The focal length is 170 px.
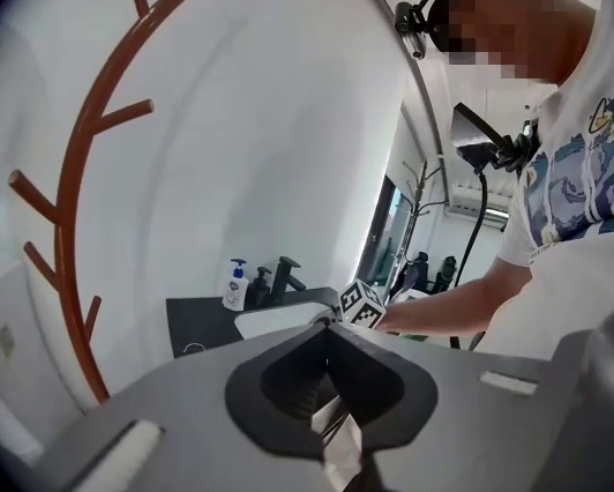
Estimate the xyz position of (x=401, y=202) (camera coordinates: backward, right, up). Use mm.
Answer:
(-1993, 1195, 555)

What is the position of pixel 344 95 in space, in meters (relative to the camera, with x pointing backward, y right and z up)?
(-0.661, 0.163, 0.725)

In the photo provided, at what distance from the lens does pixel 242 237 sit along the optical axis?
593 mm

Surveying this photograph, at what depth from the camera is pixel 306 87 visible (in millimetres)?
539

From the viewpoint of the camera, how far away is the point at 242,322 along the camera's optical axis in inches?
19.98

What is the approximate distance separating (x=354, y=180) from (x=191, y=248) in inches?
32.54

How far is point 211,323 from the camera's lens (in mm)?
450

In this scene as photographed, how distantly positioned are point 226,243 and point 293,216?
28.0 cm

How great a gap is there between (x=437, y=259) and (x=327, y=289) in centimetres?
356.7

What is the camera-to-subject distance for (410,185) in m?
1.97

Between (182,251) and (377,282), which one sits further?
(377,282)

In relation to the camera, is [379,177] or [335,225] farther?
[379,177]

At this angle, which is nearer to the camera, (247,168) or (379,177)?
(247,168)

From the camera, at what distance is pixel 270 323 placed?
552 millimetres

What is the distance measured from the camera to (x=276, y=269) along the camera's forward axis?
73.0 cm

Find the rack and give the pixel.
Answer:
(73,179)

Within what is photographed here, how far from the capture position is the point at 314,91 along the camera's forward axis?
0.57 metres

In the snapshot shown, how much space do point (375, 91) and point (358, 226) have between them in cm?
86.2
